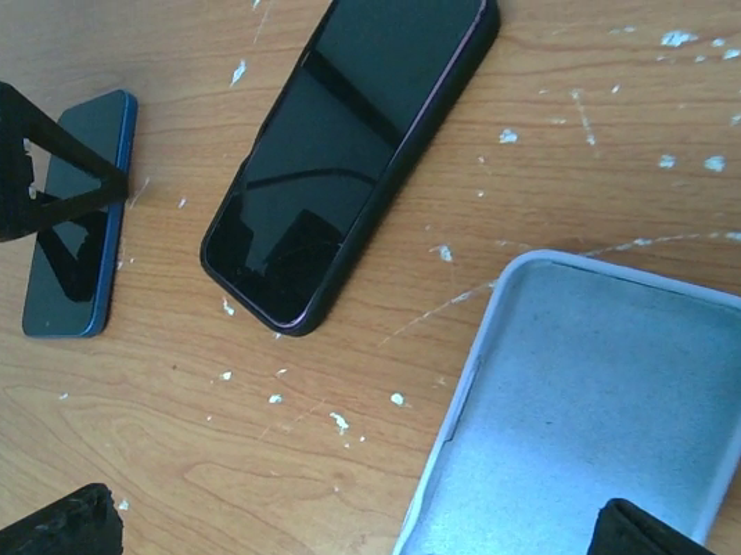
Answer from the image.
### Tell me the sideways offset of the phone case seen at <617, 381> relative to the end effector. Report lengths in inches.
Estimate: 3.0 inches right.

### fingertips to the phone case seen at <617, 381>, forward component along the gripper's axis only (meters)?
The phone case seen at <617, 381>: 0.067 meters.

